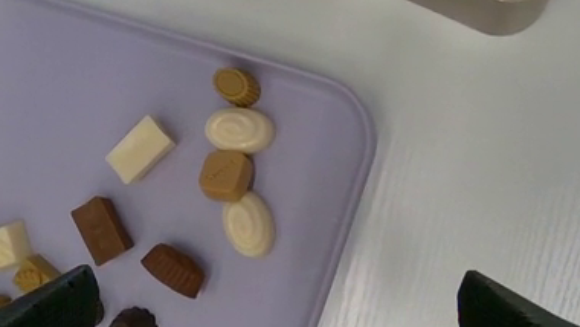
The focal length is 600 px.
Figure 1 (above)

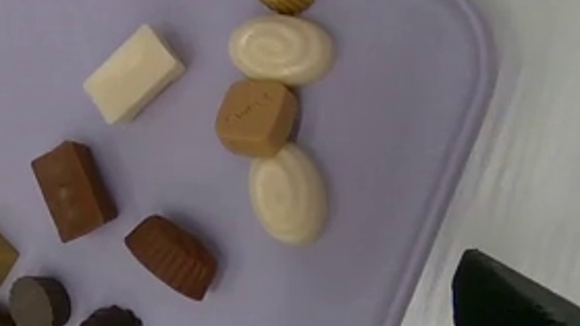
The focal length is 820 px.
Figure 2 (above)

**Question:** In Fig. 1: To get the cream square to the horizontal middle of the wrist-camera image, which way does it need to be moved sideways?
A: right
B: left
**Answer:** A

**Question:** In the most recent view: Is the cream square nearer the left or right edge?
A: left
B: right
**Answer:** A

